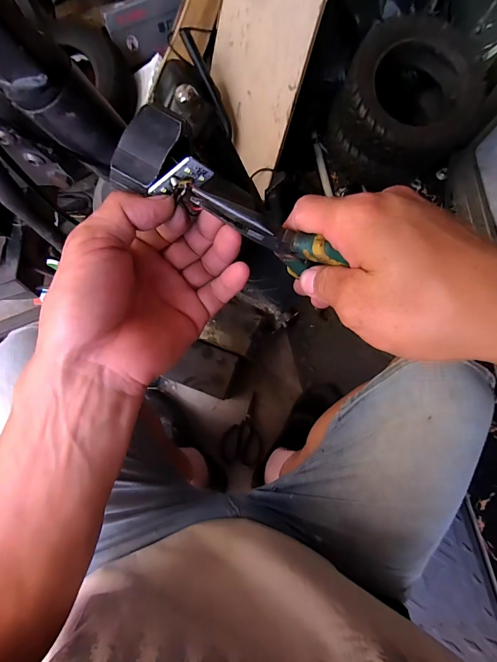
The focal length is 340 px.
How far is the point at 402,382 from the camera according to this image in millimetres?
366

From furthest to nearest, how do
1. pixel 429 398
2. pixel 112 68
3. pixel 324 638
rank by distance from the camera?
pixel 112 68 → pixel 429 398 → pixel 324 638

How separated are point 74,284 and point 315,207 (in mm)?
141

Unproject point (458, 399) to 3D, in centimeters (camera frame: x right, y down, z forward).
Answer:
(21.1, 6.9, 33.4)

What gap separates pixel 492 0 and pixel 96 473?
976mm

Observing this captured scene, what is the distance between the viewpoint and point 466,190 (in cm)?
78.8

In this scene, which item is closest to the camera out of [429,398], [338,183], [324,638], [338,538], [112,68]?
[324,638]

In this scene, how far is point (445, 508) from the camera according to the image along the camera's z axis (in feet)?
1.179

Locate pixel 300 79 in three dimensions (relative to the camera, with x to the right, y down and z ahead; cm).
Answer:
(10.4, -50.0, 67.9)

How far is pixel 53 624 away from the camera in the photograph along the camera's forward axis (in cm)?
22.6

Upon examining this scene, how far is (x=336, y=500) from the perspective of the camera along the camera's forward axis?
1.305ft

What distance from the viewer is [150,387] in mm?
779

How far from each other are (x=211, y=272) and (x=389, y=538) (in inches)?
13.66

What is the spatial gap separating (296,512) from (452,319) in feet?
1.208

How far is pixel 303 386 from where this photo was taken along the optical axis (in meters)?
0.796

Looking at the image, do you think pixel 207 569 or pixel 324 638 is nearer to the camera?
pixel 324 638

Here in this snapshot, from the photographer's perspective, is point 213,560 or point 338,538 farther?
point 338,538

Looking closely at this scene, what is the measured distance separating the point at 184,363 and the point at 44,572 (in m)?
0.511

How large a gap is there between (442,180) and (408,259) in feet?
2.707

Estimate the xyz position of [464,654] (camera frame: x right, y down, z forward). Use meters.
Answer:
(0.416, 0.625, 0.634)

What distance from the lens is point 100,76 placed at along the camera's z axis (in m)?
0.714

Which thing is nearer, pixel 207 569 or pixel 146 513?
pixel 207 569

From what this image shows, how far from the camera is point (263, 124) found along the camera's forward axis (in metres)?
0.745
